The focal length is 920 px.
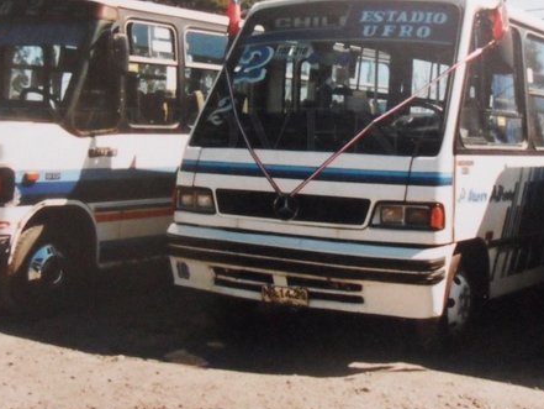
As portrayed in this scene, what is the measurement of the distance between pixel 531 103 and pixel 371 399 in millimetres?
3124

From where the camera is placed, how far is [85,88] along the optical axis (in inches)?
302

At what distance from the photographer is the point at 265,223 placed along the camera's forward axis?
21.0ft

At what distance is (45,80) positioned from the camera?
765 centimetres

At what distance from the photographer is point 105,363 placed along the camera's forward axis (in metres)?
6.21

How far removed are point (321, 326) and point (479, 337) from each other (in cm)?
125

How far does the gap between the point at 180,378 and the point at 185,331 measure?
4.24 feet

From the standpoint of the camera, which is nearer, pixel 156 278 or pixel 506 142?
pixel 506 142

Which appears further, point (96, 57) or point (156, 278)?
point (156, 278)

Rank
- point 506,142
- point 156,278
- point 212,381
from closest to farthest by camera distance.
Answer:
1. point 212,381
2. point 506,142
3. point 156,278

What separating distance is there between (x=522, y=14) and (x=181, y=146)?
10.9 feet

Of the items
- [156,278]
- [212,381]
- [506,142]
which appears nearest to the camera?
[212,381]

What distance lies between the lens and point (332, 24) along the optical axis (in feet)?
21.8

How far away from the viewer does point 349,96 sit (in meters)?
6.44

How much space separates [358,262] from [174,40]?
3603 mm

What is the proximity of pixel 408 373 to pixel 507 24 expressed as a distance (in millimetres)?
2523

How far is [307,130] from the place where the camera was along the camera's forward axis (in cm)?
648

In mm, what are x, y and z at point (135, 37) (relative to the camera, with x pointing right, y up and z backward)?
(-1212, 1474, -8152)

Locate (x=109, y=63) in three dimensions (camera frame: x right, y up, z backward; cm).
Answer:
(-134, 116, -760)

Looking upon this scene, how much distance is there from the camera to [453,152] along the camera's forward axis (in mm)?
6058

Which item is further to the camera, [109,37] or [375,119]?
[109,37]

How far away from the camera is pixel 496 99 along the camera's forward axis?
22.2ft

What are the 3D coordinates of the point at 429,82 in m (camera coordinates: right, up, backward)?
(1.08, 0.83, -6.25)
